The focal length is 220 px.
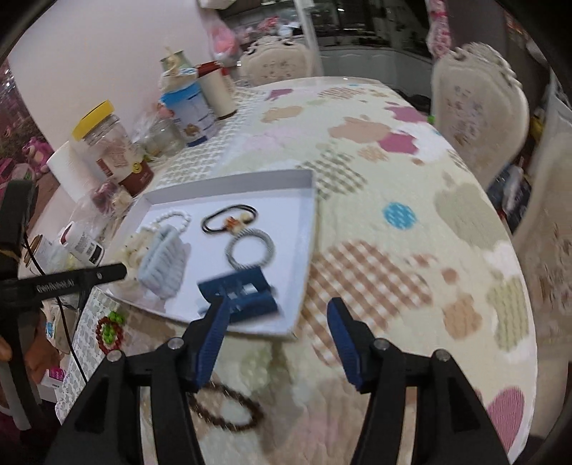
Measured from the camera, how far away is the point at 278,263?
0.24 metres

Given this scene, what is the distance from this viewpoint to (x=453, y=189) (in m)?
0.23

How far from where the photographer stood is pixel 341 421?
0.13 meters

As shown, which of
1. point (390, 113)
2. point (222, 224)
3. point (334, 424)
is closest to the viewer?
point (334, 424)

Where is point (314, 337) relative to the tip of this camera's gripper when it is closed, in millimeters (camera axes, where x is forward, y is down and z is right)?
(55, 48, 34)

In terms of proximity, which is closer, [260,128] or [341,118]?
[341,118]

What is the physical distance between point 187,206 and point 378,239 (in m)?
0.30

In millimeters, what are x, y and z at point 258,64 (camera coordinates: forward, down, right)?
(1039, -1140, -113)

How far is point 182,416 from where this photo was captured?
43mm

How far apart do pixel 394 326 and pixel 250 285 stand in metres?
0.14

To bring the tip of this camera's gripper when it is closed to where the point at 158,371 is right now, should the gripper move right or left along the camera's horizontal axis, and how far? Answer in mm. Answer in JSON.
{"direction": "left", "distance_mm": 42}

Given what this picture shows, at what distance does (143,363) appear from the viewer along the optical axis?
0.06m

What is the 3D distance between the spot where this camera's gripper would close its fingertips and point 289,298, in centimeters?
8.5

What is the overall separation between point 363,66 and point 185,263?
3.33 m

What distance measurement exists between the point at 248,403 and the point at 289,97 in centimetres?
73.5

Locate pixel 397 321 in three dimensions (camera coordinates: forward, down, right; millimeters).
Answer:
(170, 71, 111)

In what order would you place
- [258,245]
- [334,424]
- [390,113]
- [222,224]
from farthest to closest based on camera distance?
[390,113], [222,224], [258,245], [334,424]

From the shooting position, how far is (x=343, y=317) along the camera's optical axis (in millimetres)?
96

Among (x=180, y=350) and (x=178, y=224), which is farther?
(x=178, y=224)

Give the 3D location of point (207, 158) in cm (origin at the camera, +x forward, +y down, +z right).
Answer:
(44.0, -19.0, -15.1)

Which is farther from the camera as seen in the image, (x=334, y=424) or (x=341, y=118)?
(x=341, y=118)

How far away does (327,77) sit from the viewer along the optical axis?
0.67 m

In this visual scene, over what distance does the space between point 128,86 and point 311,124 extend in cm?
64.4

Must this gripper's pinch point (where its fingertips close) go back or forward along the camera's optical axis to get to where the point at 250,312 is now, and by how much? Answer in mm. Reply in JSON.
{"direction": "forward", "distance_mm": 67}

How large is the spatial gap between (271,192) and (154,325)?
24.1 cm

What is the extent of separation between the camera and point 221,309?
106mm

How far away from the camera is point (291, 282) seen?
22.2 cm
